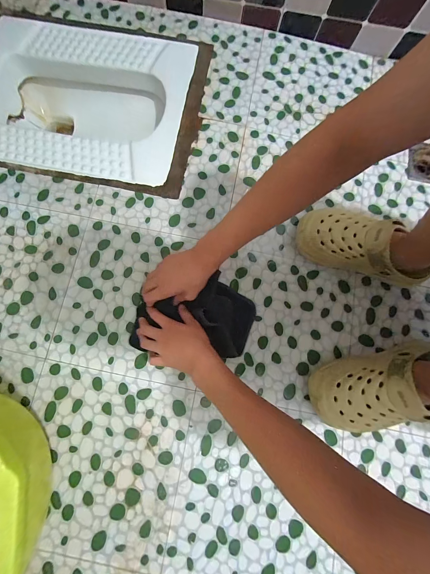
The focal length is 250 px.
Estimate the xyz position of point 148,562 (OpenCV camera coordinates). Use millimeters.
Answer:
(-121, 476, 464)

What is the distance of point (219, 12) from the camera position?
604mm

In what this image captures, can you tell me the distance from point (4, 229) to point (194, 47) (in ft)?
2.148

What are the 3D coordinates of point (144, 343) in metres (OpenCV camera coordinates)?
(-0.133, 0.100, 0.450)

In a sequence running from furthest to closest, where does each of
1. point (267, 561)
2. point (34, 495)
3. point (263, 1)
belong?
point (263, 1), point (267, 561), point (34, 495)

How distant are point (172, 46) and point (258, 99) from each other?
10.75 inches

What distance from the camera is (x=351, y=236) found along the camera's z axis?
19.53 inches

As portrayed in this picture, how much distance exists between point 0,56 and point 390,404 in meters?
1.174

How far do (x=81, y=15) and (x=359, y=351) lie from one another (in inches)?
43.29

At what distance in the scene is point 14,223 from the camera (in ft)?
1.655

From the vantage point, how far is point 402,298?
57.9 cm

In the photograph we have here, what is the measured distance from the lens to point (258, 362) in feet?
1.719

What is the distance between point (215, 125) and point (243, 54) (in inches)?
9.63

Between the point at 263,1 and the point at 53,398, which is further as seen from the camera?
the point at 263,1

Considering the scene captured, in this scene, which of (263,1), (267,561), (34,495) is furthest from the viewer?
(263,1)

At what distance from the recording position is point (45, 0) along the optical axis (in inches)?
23.22

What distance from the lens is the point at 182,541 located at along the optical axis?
0.474 metres

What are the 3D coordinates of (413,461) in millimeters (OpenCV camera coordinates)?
(381, 333, 539)

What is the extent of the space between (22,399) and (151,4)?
1020 mm

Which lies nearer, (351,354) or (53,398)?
(53,398)

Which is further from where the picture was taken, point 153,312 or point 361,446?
point 361,446

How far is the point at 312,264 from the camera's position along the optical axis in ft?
1.845

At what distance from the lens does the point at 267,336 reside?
20.86 inches
